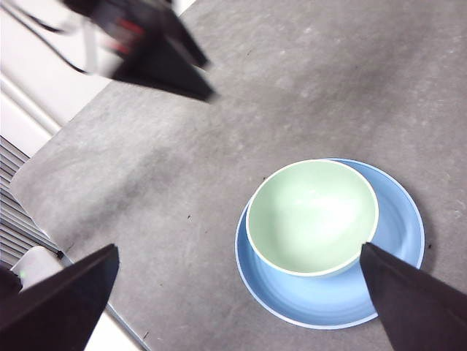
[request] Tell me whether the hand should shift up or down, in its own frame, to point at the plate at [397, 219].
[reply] Down
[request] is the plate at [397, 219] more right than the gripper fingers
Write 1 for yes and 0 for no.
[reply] 1
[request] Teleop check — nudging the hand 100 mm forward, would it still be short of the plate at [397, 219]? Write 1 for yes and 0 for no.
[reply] 1
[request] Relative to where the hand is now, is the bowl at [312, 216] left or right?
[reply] Right
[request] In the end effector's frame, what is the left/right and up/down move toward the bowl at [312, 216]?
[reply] Right by 8.7 cm, then down by 11.7 cm
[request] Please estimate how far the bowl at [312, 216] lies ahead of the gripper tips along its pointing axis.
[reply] Around 24.3 cm
